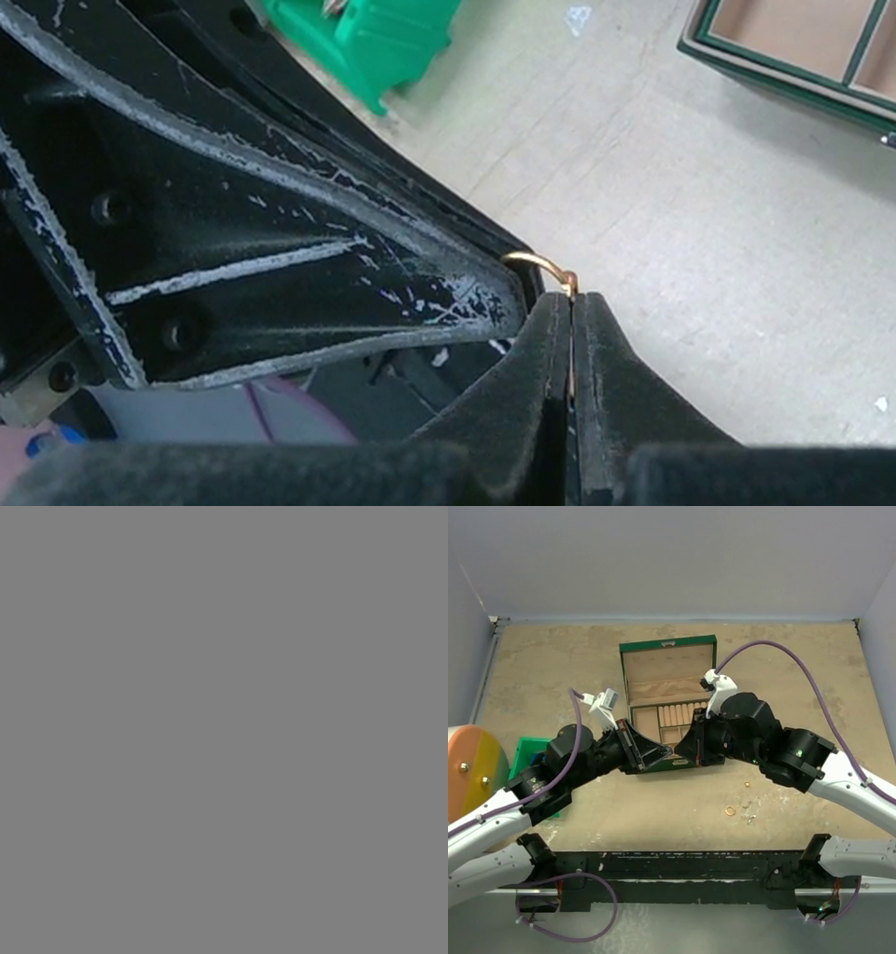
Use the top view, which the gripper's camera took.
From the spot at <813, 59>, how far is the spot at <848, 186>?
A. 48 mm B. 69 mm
B
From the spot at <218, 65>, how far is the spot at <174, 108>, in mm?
17 mm
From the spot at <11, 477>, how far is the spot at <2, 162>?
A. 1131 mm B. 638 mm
B
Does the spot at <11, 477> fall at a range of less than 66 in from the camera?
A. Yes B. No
A
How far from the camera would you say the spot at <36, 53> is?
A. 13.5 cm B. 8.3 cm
A
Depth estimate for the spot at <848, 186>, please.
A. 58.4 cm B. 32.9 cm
B
